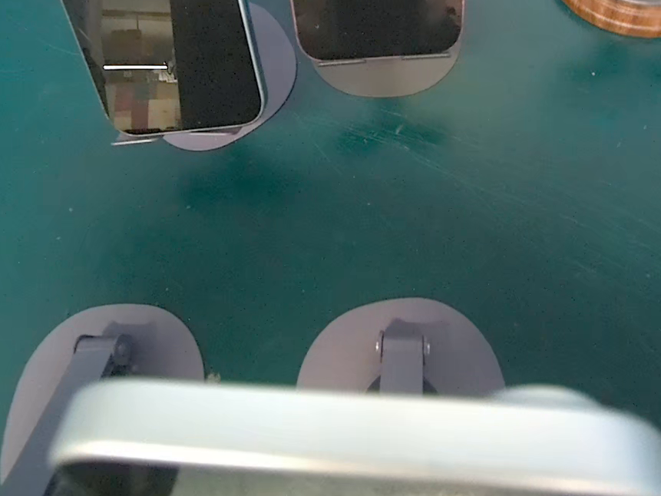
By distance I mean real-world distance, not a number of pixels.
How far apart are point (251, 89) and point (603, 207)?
0.159 meters

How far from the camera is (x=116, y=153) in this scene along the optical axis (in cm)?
26.7

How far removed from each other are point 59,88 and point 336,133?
159 millimetres

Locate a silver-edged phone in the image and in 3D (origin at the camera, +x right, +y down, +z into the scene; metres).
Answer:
(361, 429), at (0.004, 0.017, 0.059)

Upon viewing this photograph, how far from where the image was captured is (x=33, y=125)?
0.919 feet

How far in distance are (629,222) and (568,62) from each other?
0.259ft

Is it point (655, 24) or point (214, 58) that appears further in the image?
point (655, 24)

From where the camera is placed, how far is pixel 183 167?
25.9 centimetres

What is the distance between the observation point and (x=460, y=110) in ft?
0.797

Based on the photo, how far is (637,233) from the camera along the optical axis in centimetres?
21.6

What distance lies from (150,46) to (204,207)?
0.076 metres

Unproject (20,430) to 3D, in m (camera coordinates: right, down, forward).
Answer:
(-0.126, 0.066, 0.238)

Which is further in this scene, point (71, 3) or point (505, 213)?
point (505, 213)

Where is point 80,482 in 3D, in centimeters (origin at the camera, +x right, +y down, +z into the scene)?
(-2.9, 2.5, 7.0)

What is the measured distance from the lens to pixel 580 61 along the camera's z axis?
239 mm

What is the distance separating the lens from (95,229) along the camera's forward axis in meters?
0.257

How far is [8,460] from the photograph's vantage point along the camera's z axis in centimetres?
23.6
